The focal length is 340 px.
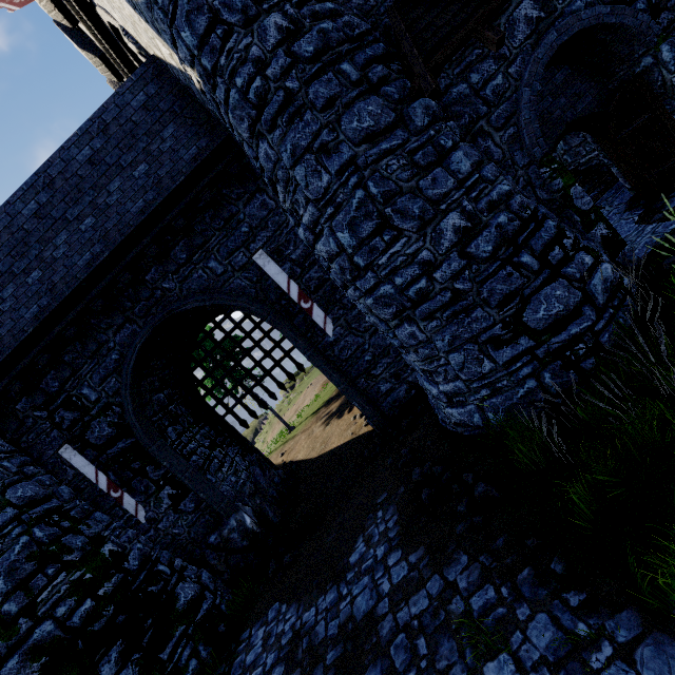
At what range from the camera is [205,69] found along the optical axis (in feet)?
19.0

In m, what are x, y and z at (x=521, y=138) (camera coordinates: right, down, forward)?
(3.45, -3.73, 6.33)

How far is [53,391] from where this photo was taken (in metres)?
9.17

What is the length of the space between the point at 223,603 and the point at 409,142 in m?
10.8

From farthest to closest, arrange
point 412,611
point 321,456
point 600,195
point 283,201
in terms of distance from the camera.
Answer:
point 321,456
point 600,195
point 283,201
point 412,611

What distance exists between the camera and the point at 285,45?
530 cm

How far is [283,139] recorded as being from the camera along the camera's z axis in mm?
5652

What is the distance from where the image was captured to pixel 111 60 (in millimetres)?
11242

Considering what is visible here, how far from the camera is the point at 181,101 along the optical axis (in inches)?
329

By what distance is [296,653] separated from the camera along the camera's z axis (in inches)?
224

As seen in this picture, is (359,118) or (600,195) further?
(600,195)

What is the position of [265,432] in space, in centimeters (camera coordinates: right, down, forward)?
(-951, 1256, 4441)

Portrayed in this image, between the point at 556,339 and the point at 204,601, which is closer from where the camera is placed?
the point at 556,339

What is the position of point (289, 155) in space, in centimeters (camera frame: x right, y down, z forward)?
(-80, -305, 566)

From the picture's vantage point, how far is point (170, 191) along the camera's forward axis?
8.44 m

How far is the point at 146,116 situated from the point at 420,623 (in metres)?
11.6

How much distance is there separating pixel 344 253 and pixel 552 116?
5.80 meters

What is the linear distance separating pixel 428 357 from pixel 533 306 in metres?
1.89

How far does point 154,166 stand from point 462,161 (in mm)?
7384

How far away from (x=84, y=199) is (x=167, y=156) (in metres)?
2.29

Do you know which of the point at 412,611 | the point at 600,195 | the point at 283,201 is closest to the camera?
the point at 412,611

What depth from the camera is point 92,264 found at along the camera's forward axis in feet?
27.9

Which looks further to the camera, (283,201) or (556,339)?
(283,201)
